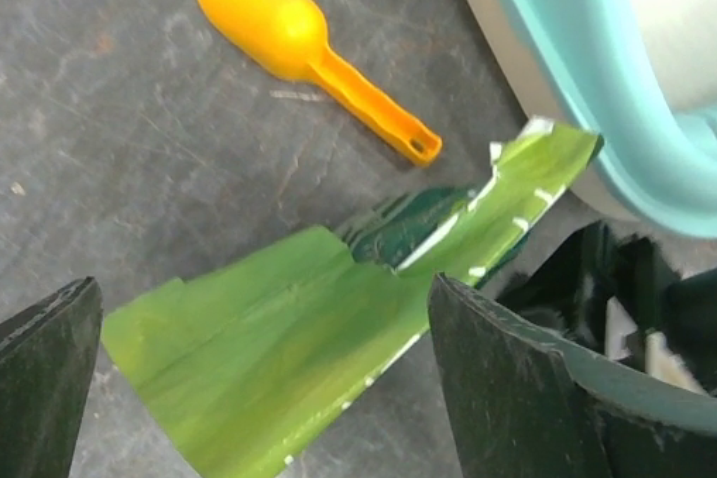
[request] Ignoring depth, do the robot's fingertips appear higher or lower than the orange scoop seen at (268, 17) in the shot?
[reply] lower
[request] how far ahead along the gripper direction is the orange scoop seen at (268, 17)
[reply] 31.2 centimetres
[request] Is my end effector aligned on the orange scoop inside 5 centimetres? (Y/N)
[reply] N
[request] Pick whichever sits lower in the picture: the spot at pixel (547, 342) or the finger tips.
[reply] the spot at pixel (547, 342)
